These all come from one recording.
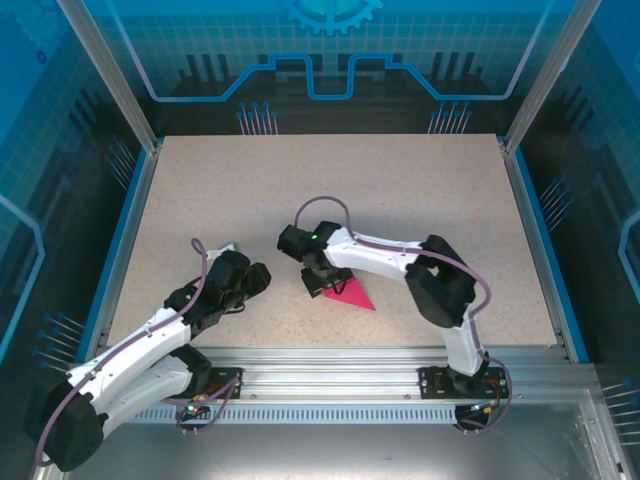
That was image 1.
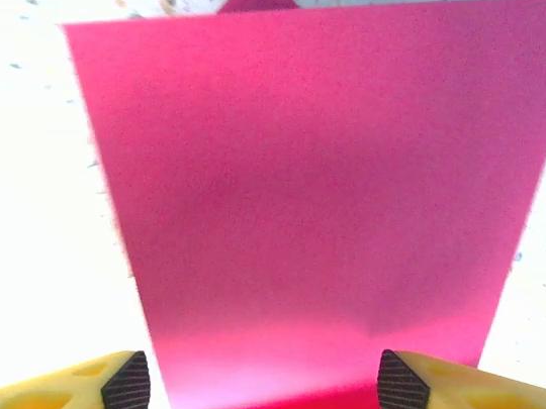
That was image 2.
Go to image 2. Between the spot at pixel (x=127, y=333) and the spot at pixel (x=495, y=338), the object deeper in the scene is the spot at pixel (x=495, y=338).
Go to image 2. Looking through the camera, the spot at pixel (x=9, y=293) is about 114 mm away.
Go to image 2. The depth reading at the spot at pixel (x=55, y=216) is 110 mm.
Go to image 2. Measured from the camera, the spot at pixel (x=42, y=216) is 110 mm away.
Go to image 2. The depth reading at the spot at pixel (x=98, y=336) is 123 mm.
